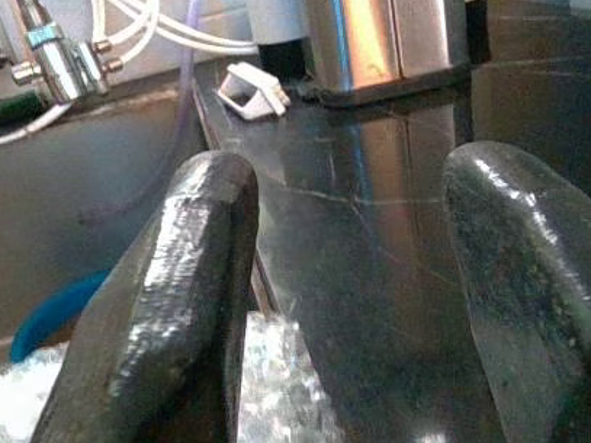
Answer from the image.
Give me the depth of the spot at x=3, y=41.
50.6 cm
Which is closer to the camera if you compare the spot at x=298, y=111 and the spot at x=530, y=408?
The spot at x=530, y=408
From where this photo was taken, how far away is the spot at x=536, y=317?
6.8 cm
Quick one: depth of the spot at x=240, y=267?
6.8 cm
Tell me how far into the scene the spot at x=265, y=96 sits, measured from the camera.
39.0 cm
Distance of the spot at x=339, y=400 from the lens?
16.1 cm
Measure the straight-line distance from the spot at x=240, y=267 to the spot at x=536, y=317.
3.5 cm
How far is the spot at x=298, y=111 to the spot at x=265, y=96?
2.6 cm
